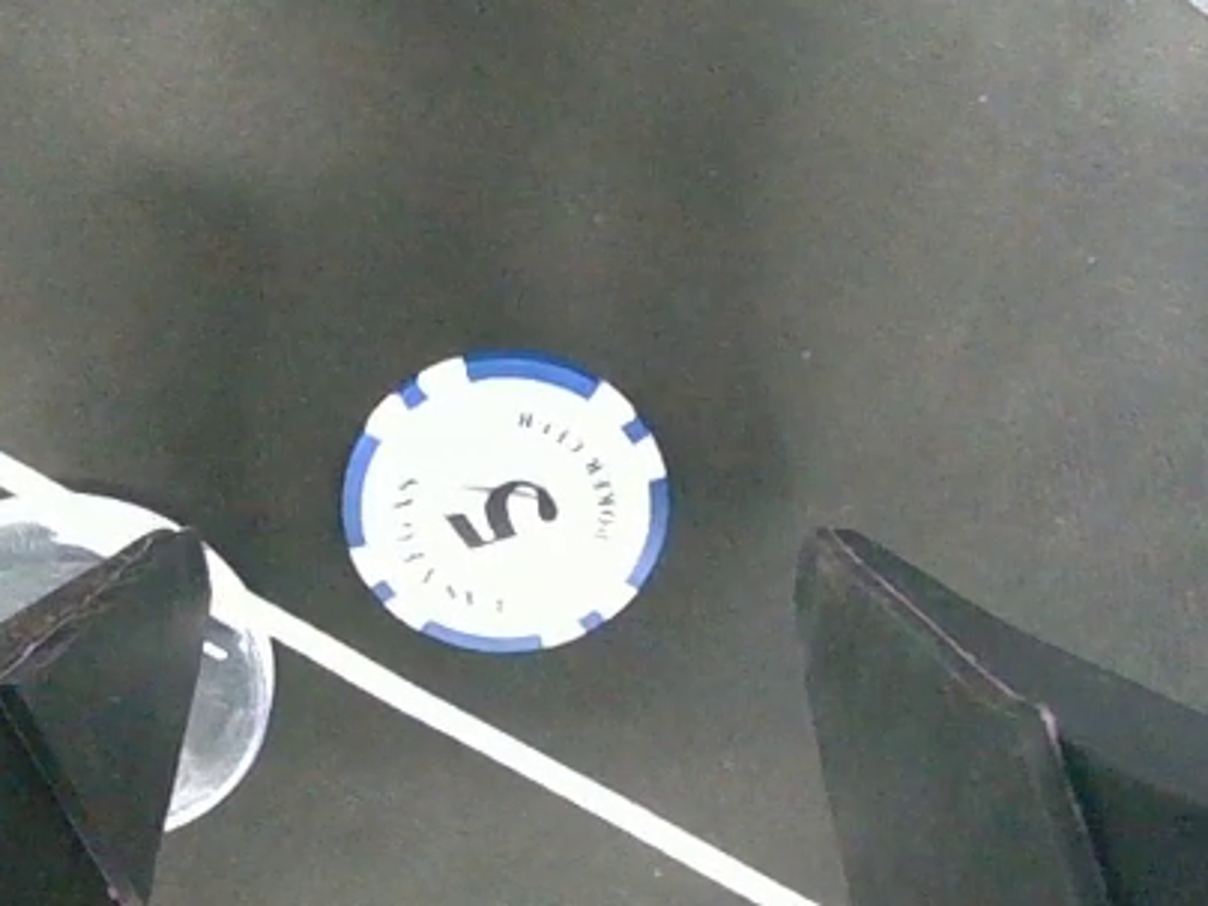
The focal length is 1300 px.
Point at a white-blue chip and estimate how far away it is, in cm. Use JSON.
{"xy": [509, 494], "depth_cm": 16.0}
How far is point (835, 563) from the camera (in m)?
0.135
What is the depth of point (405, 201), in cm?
14.8
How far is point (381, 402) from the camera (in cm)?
15.6
